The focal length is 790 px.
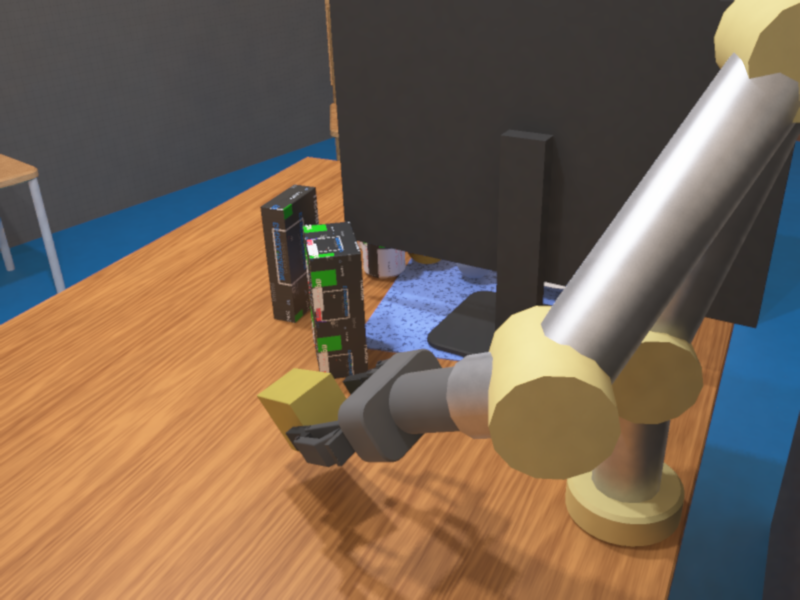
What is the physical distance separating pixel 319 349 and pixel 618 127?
0.43 meters

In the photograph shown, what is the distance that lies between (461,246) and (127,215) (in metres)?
2.67

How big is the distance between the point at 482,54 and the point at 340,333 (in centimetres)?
36.8

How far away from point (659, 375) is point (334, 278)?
16.10 inches

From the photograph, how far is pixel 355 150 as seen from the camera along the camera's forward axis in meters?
1.07

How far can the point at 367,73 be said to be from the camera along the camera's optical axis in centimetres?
100.6

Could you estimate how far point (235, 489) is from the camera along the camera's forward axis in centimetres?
81.3

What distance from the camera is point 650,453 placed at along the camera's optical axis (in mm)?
703

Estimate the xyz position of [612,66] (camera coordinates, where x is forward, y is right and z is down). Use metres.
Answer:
(0.845, 0.227, -0.249)

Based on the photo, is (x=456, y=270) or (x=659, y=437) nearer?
(x=659, y=437)

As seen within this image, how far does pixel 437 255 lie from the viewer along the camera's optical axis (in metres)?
1.07

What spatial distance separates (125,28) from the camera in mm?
3228

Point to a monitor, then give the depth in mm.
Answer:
(521, 137), 907 mm

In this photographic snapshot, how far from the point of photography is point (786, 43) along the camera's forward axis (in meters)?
0.52

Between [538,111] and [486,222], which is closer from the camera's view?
[538,111]

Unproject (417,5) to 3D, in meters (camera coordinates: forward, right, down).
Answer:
(0.931, 0.021, -0.347)

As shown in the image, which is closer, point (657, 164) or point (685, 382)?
point (657, 164)

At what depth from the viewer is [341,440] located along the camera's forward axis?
25.45 inches
